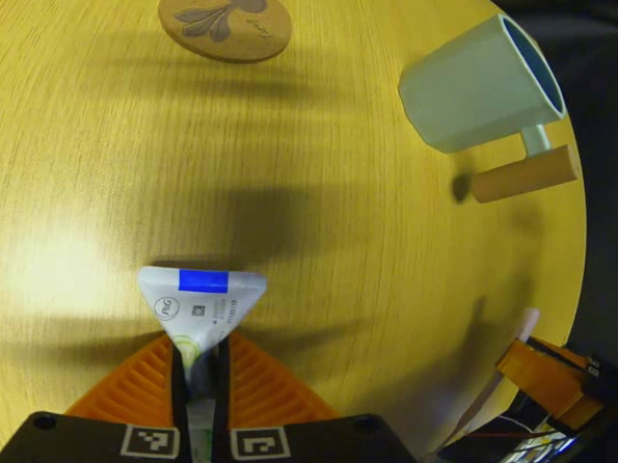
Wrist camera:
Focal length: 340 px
**From the camera's point of view, is the spot at <452, 221> or the toothpaste at <199, 304> farther away?**
The spot at <452, 221>

**Checking: how far is the spot at <9, 106> from my camera right now?**
9.7 cm

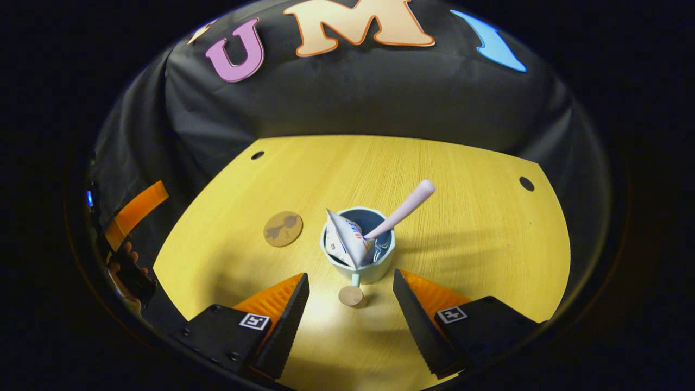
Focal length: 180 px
**From the camera's point of view, is the pale blue cup at <373, 273> or the spot at <434, 196> farther away?**
The spot at <434, 196>

**Checking: how far is the round brown coaster at <283, 228> from my camera right now?**
30.9 cm

